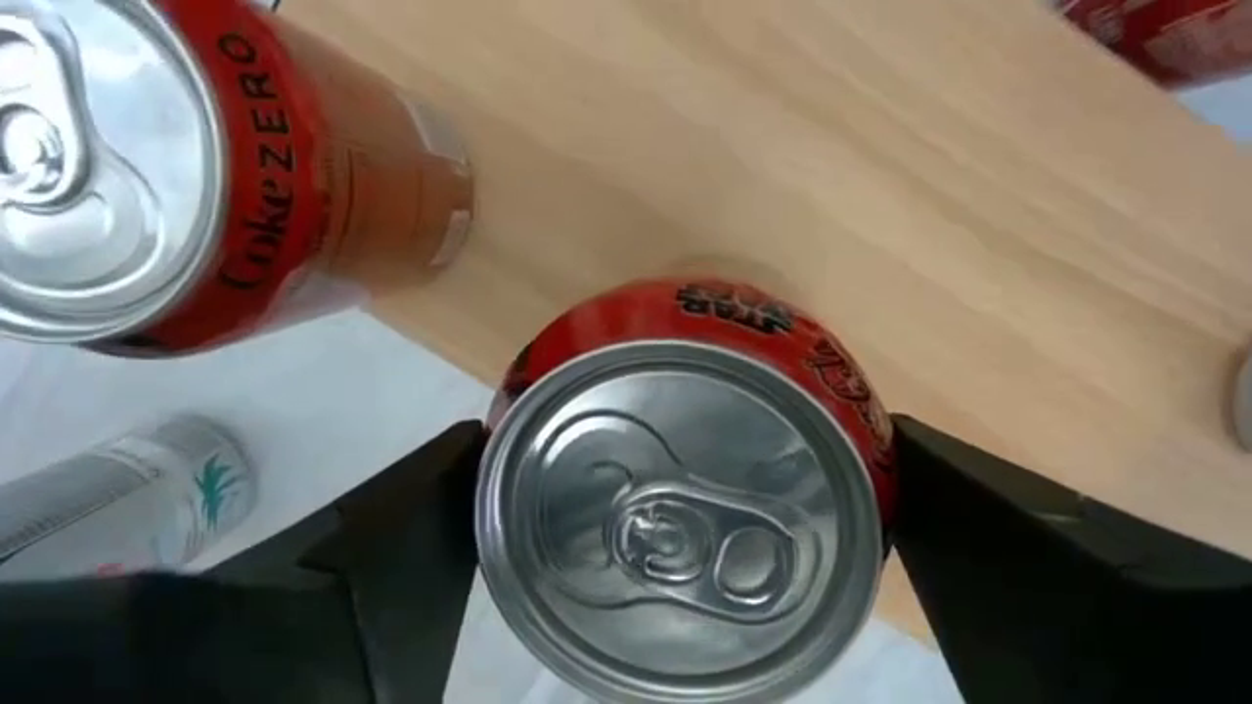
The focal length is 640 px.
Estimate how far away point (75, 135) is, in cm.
9.1
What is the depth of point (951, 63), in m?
0.197
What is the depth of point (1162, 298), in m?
0.209
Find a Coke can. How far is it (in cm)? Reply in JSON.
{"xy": [689, 472], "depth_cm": 8.7}
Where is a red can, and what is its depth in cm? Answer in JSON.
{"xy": [1184, 38], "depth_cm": 18.6}
